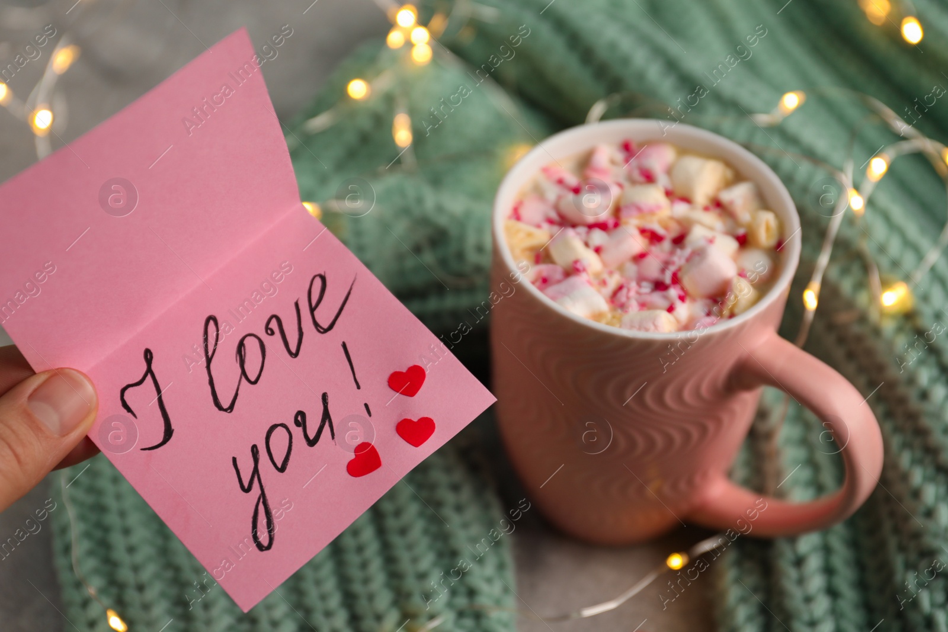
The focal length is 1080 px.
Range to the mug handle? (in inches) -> 11
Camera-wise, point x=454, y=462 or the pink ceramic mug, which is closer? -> pink ceramic mug
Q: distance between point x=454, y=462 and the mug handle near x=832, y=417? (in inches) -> 5
